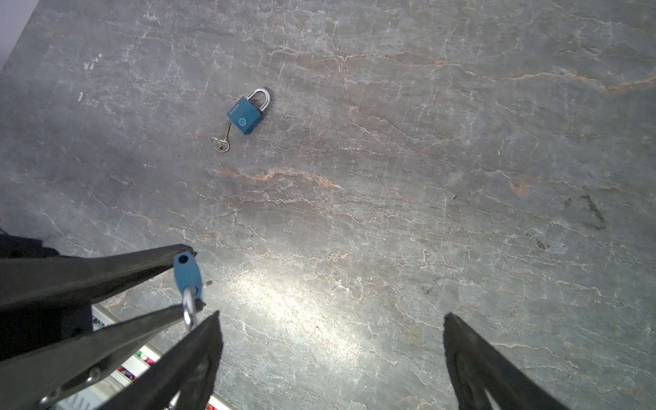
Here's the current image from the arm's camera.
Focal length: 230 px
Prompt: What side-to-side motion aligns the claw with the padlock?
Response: 4.5 inches to the left

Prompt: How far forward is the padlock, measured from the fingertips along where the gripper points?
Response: 10.5 inches

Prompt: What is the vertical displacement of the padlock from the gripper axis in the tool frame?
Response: 1.5 inches up

